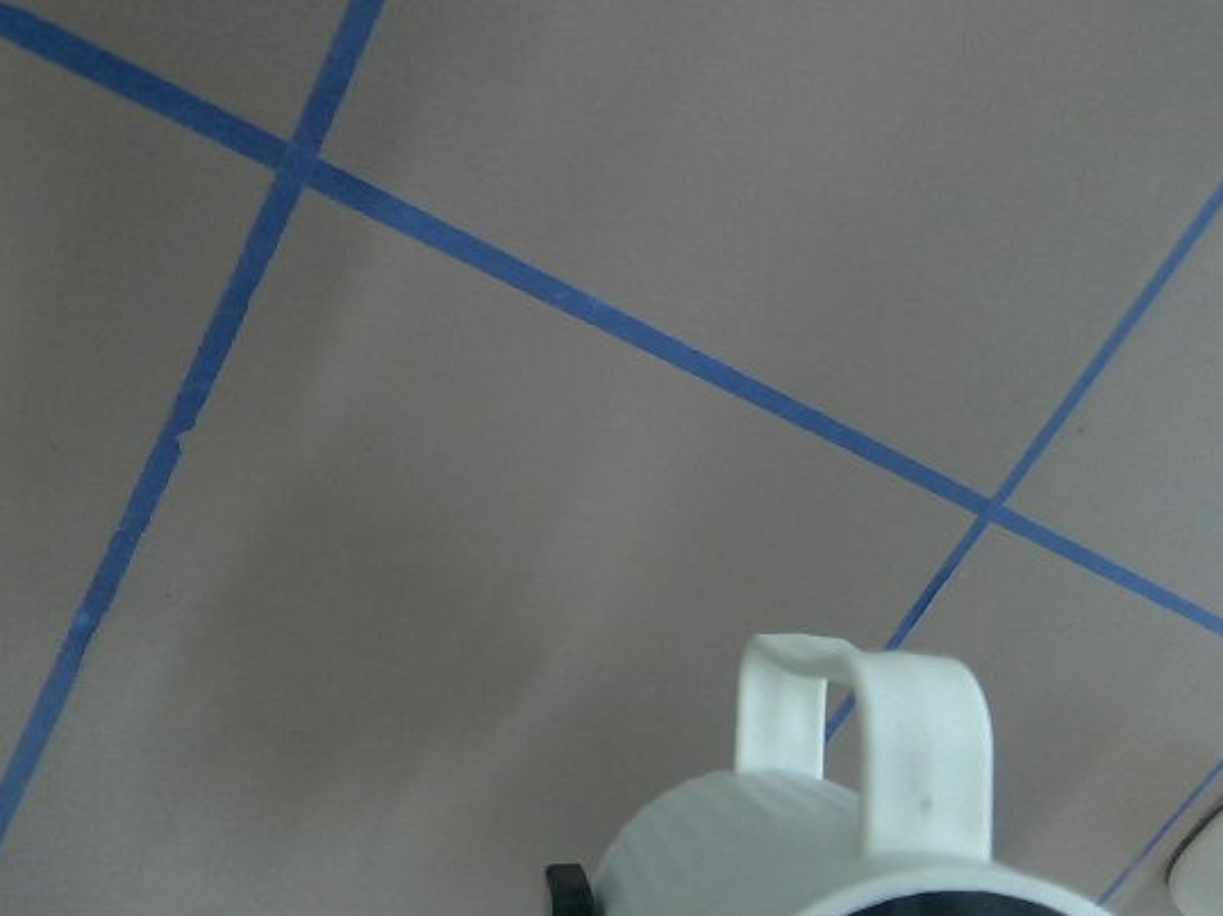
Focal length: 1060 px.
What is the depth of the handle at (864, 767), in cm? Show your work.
Actual size ~ 3.1 cm
Edges: (861, 844), (869, 653)
Apparent size = sqrt((869 - 861)**2 + (844 - 653)**2) = 191 px
Depth = focal length * actual size / apparent size = 1060 * 3.1 / 191 = 17.2 cm
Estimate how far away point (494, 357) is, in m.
0.400
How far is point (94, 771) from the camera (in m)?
0.427
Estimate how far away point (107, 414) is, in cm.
35.8
